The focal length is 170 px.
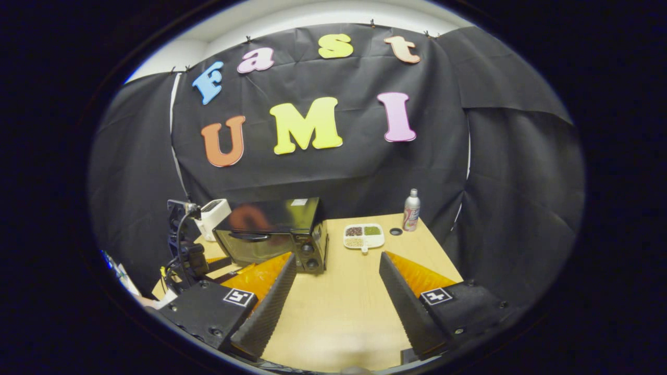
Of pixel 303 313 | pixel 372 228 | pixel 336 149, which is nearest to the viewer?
pixel 303 313

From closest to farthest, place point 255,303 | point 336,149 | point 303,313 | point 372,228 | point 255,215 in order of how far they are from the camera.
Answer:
point 255,303 < point 303,313 < point 255,215 < point 372,228 < point 336,149

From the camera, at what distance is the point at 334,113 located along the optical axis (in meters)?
0.726

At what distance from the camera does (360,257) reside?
0.524m

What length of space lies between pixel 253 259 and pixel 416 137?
0.910 meters

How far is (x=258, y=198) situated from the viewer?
0.870 m

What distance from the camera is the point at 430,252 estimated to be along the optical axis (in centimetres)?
47.9

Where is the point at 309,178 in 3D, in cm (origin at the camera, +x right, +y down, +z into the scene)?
(-12.9, -7.0, 83.1)

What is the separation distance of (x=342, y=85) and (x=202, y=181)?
105.2 centimetres

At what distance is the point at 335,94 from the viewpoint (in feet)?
2.270

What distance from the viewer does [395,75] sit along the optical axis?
625mm

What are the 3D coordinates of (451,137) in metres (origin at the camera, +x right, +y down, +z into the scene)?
(0.631, -0.328, 0.694)

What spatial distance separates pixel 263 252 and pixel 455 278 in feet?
1.939

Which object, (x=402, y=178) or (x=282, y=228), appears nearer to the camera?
(x=282, y=228)

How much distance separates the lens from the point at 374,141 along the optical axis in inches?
29.64

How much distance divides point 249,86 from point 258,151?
0.456 metres

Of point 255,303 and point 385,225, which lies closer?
point 255,303

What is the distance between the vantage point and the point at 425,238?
554 mm

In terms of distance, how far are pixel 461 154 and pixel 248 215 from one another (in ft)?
3.522

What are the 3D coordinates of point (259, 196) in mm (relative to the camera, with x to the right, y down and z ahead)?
(-420, 31, 866)

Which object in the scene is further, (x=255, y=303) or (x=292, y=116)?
(x=292, y=116)

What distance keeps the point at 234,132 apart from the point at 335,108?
56.4cm

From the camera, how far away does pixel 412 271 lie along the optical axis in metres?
0.102
